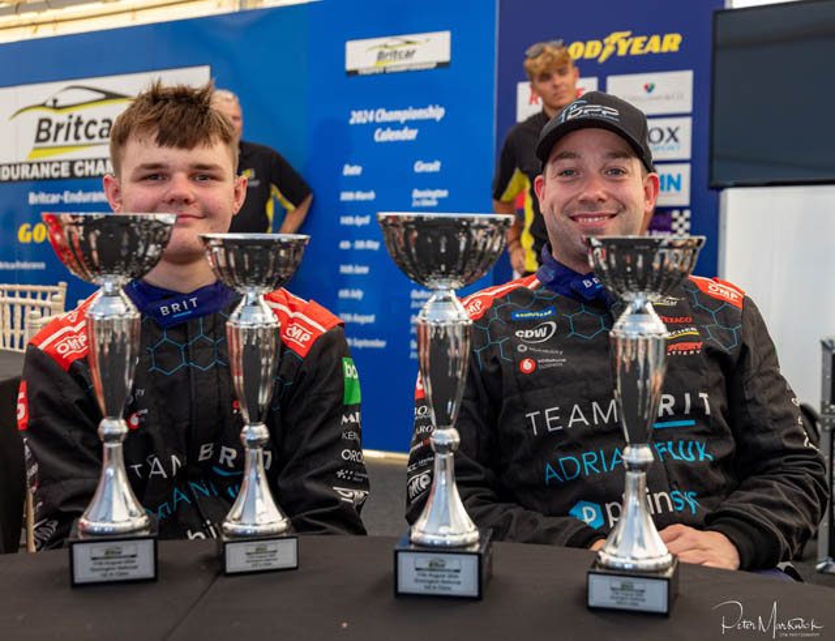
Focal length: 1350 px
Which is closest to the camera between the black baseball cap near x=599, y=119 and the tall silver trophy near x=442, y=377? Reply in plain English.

From the camera's viewpoint, the closer of the black baseball cap near x=599, y=119 and the tall silver trophy near x=442, y=377 is the tall silver trophy.

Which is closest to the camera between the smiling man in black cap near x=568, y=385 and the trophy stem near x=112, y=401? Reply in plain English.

From the camera's viewpoint, the closer of the smiling man in black cap near x=568, y=385 and the trophy stem near x=112, y=401 is the trophy stem.

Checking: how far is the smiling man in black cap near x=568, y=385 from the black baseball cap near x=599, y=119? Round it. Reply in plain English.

The direct distance between the smiling man in black cap near x=568, y=385 and the black baseball cap near x=599, y=119 works out to 0.4 metres.

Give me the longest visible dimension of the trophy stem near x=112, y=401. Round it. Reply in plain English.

Measured along its longest side, the trophy stem near x=112, y=401 is about 0.3 metres.

